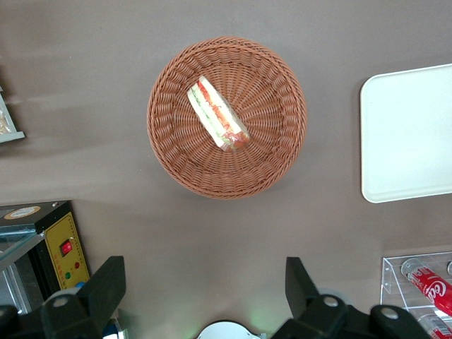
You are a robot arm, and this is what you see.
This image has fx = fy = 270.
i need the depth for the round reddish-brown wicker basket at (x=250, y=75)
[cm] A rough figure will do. 52 centimetres
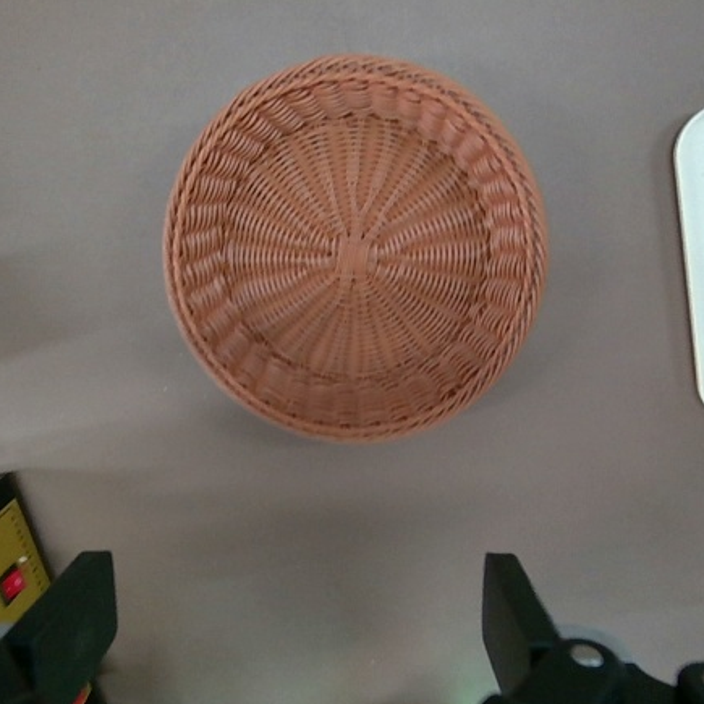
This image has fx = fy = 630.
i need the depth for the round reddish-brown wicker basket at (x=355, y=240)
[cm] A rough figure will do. 52 centimetres
